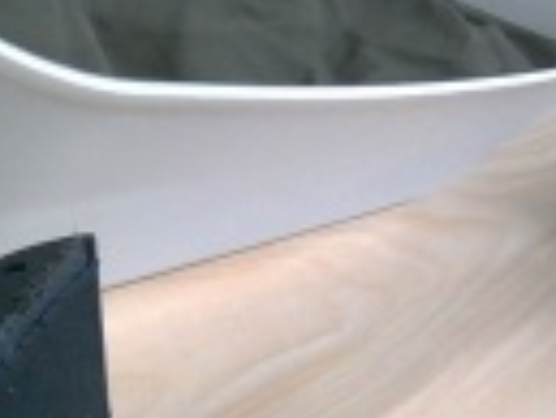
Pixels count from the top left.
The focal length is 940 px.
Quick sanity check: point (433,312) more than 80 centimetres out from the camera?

No.

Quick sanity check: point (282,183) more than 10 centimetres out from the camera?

Yes.

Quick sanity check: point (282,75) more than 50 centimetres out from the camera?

No.

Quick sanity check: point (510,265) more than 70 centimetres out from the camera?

No.

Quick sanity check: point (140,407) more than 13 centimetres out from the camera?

Yes.

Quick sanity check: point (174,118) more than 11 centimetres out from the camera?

Yes.

